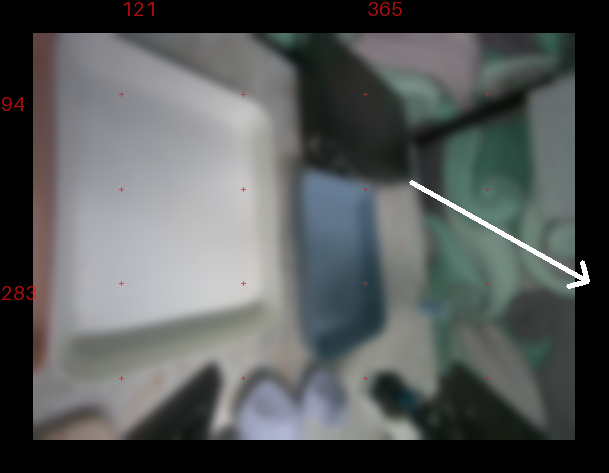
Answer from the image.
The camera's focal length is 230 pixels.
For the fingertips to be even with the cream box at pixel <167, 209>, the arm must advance 17 cm.
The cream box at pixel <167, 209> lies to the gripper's left.
